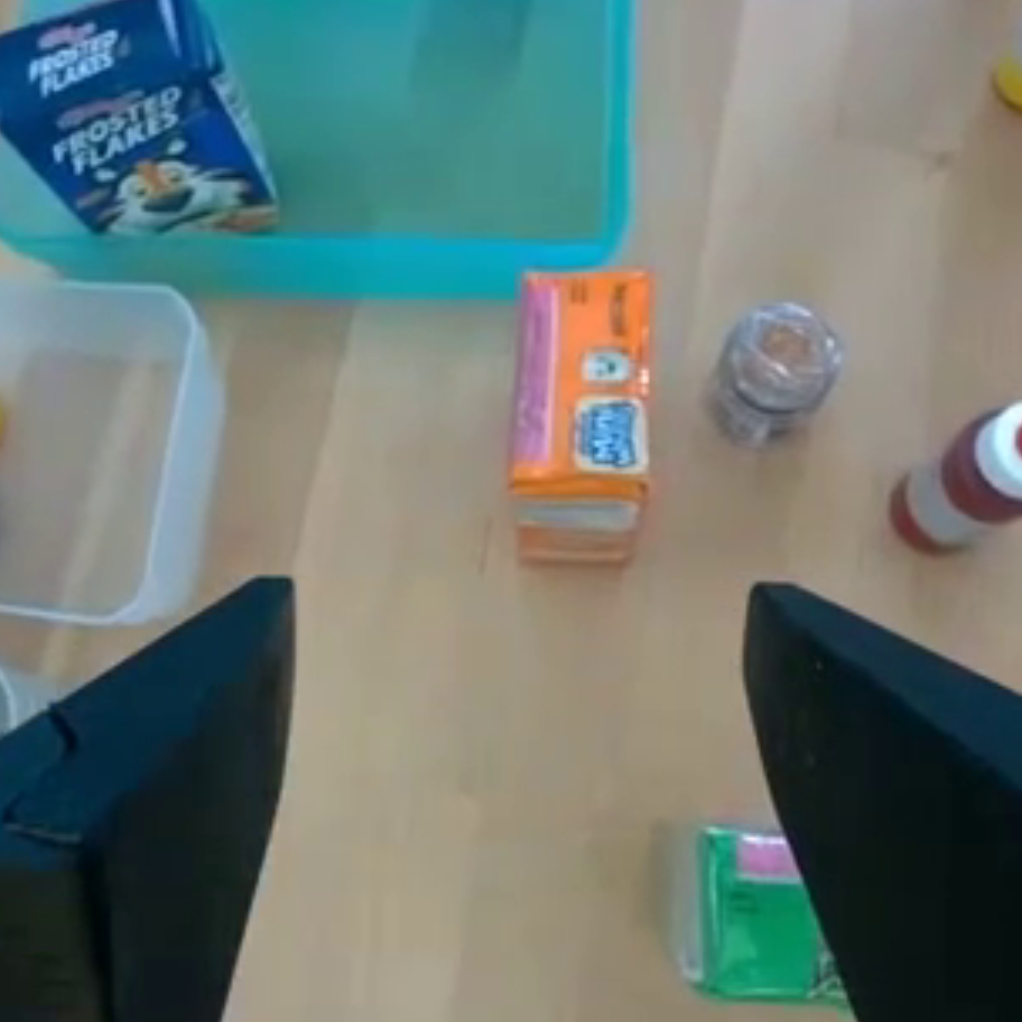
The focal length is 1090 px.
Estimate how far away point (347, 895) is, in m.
0.401
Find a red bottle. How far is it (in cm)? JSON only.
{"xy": [996, 472], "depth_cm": 32.6}
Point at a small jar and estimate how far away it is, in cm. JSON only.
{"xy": [778, 368], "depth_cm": 37.7}
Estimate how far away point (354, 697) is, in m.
0.421
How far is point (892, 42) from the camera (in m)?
0.468
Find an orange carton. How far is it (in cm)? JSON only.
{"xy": [583, 421], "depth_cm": 31.1}
